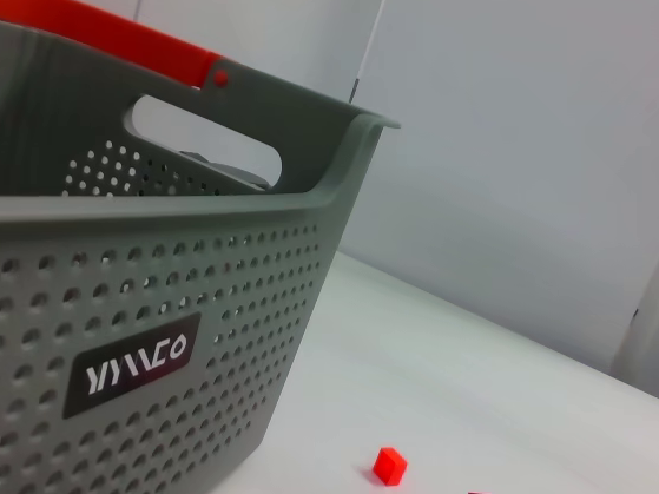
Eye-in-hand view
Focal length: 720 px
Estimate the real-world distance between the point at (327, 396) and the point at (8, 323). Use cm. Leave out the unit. 34.2
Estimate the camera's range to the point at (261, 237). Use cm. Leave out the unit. 26.9
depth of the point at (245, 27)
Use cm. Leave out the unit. 64.8
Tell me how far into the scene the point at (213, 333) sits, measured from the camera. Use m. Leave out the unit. 0.265
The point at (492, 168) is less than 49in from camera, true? yep
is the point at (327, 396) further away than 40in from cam nope
